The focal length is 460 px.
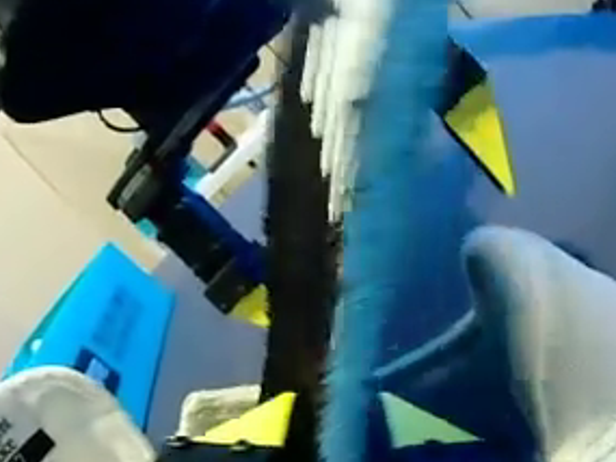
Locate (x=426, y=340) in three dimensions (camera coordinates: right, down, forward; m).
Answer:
(0.067, 0.063, 0.250)

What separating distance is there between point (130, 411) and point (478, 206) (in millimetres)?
398

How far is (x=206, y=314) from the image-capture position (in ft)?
1.795

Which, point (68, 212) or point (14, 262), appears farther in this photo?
point (68, 212)

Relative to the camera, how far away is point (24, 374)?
118mm

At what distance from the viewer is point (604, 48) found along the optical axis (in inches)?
12.33

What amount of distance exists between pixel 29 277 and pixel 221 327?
2.230 meters

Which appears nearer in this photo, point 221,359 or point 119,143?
point 221,359

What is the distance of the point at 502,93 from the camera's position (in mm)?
396

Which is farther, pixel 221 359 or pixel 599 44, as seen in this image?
pixel 221 359

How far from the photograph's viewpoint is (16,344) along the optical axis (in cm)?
196.5

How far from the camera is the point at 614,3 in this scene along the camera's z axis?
1.587m

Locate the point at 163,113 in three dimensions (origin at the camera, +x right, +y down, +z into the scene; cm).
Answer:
(-5.2, -4.2, 15.4)

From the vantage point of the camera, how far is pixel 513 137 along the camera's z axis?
13.07 inches

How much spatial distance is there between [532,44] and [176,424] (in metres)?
0.538

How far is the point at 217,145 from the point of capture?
6.654 feet

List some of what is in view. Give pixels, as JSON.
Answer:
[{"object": "insole", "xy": [377, 169]}, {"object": "shoe", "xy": [604, 409]}]

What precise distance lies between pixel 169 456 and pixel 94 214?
279.2 cm
